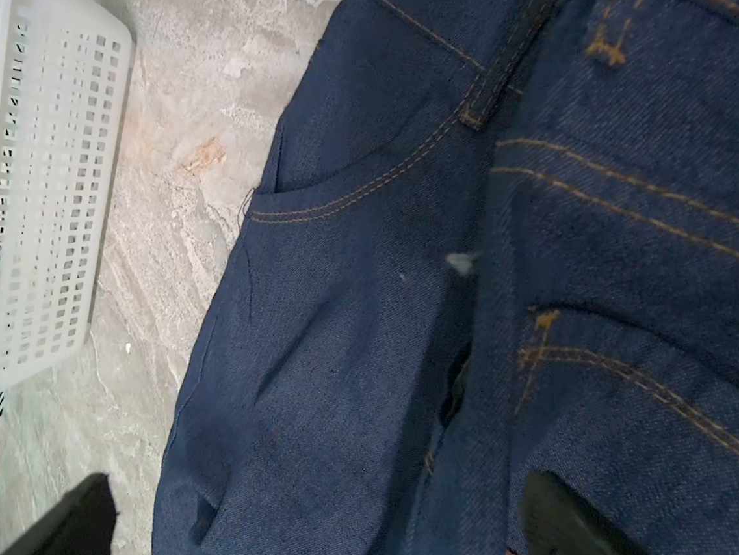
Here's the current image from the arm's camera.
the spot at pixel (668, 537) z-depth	15 centimetres
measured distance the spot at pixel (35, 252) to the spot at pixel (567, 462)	36 centimetres
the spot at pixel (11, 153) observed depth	26 centimetres
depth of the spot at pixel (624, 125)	12 centimetres
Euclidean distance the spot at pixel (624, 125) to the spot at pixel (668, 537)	12 centimetres
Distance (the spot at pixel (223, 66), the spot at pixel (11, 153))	15 centimetres
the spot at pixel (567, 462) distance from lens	17 centimetres
